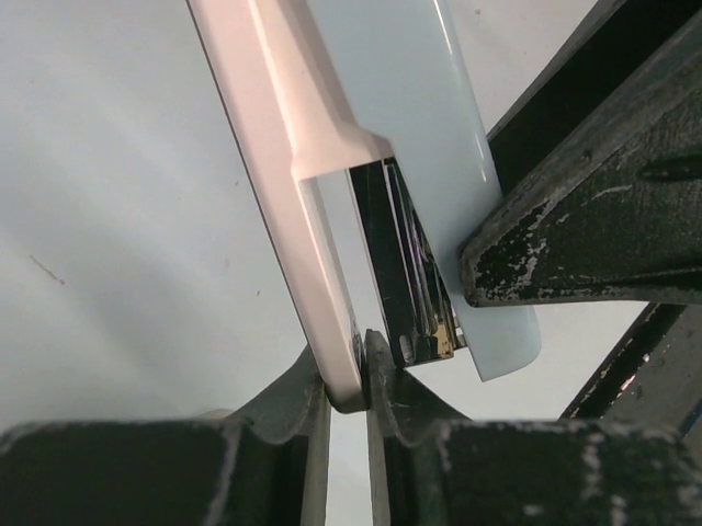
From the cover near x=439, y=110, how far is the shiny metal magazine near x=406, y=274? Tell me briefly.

roughly 0.043 m

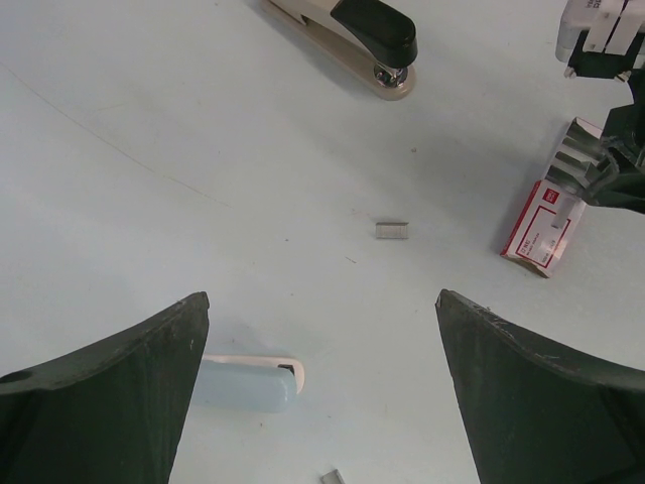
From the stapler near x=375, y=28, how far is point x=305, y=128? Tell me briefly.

roughly 0.095 m

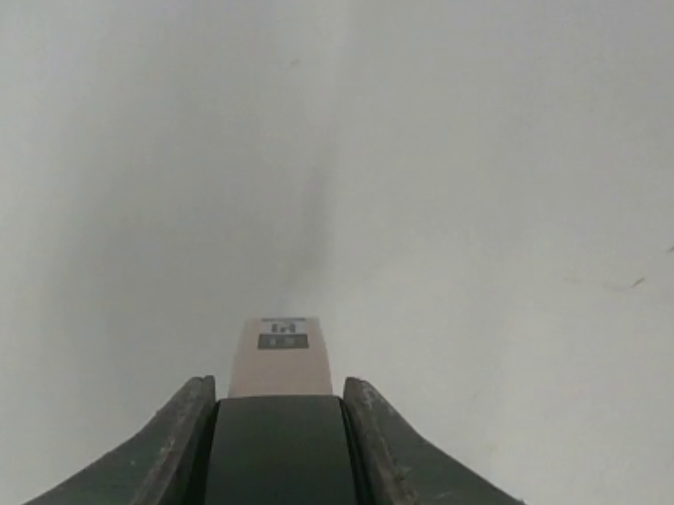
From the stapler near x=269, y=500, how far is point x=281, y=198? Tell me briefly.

roughly 0.203 m

